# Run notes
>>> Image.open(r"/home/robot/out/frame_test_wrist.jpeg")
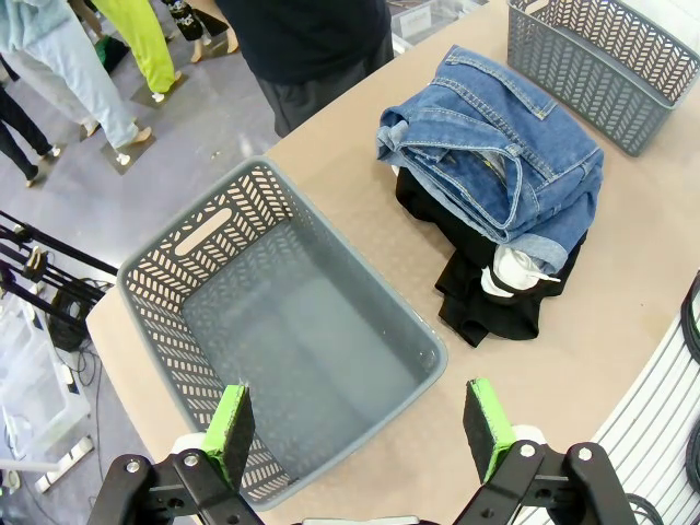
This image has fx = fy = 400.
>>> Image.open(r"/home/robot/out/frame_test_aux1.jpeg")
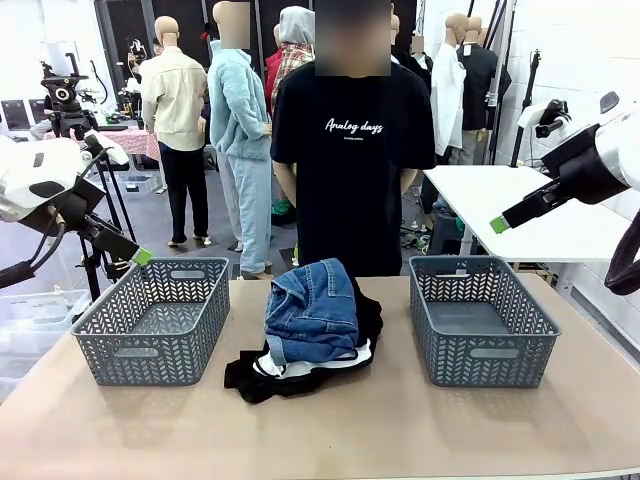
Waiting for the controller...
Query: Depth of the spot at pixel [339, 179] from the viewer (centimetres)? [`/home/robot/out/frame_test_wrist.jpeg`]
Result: 54.3 cm
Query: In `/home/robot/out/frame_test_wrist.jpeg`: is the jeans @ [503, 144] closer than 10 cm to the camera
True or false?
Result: false
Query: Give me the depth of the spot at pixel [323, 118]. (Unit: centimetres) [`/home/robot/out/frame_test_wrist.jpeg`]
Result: 59.3 cm
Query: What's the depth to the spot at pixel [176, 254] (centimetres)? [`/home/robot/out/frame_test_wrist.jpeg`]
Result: 45.3 cm
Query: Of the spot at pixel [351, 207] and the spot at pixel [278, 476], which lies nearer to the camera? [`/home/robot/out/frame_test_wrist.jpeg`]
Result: the spot at pixel [278, 476]
